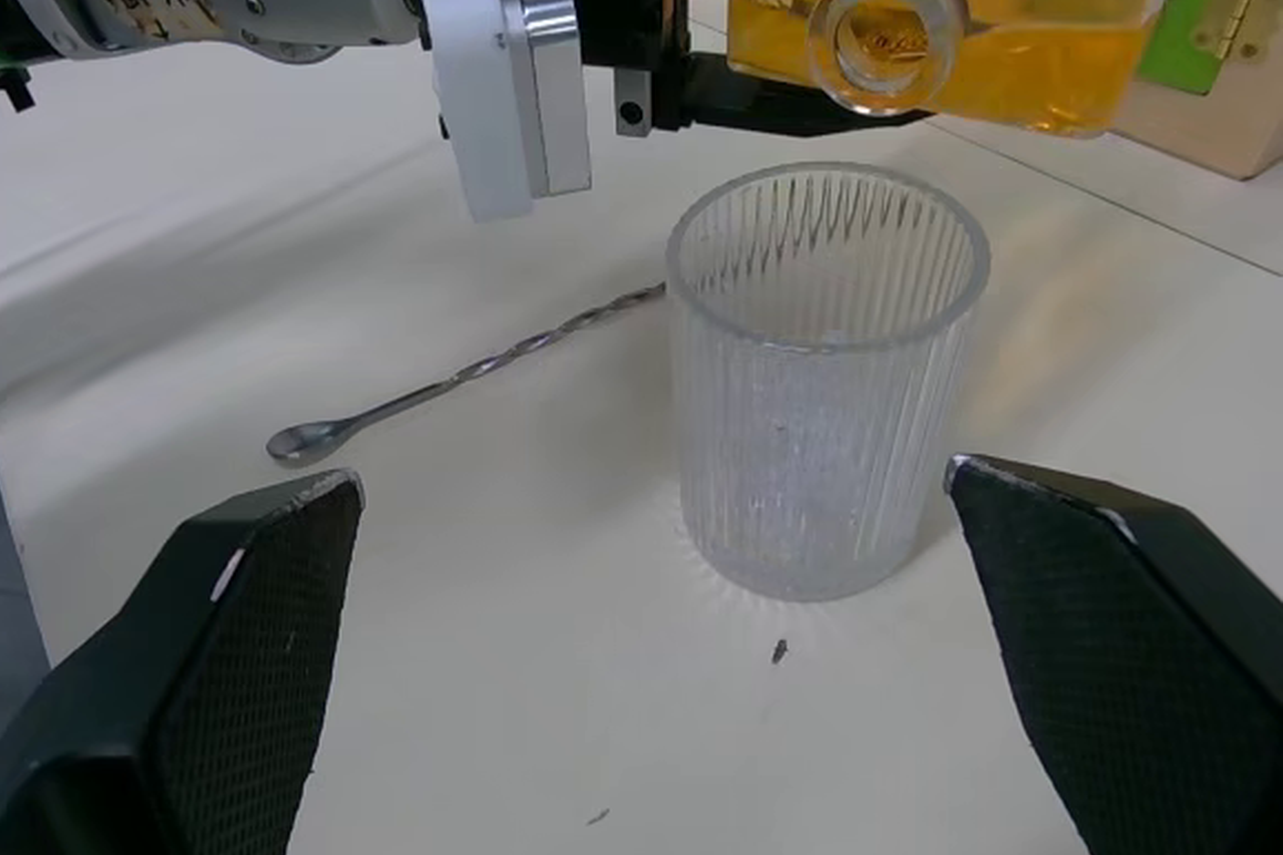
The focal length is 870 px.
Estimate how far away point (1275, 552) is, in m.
0.224
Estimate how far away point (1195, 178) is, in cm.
33.2
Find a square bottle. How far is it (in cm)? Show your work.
Position in the image: (971, 5)
Endpoints: (730, 21), (1155, 21)
Apparent size = 1155 − 730 = 425 px
True size ≈ 7.7 cm
Distance = focal length × true size ÷ apparent size = 870 × 7.7 ÷ 425 = 15.8 cm
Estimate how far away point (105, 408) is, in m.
0.320
